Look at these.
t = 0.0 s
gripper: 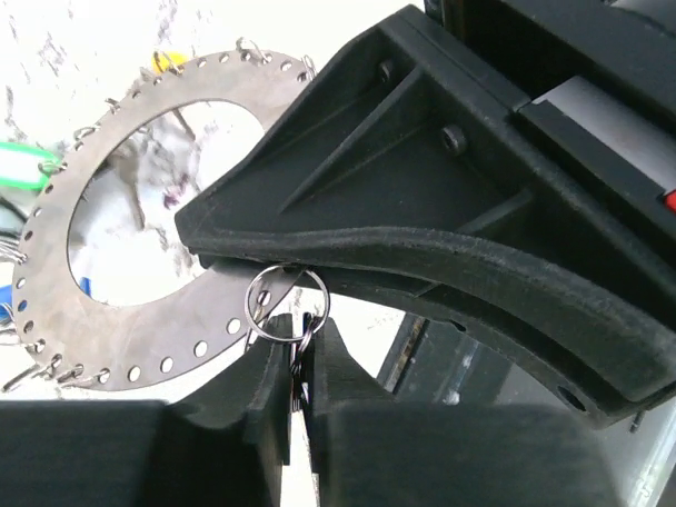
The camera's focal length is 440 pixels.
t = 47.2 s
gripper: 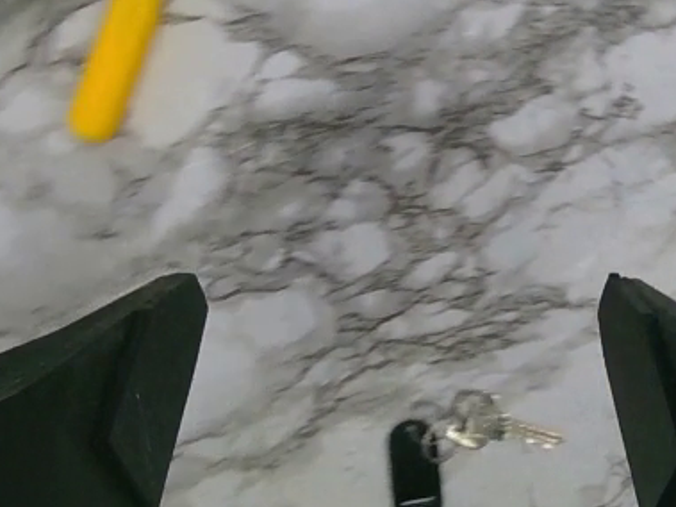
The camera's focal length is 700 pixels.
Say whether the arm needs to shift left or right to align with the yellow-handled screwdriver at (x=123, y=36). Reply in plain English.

To bring the tool in line with the yellow-handled screwdriver at (x=123, y=36), nudge it left.

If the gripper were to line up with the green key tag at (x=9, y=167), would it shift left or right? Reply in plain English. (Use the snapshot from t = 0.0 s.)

To grasp the green key tag at (x=9, y=167), the jaws have to slide left.

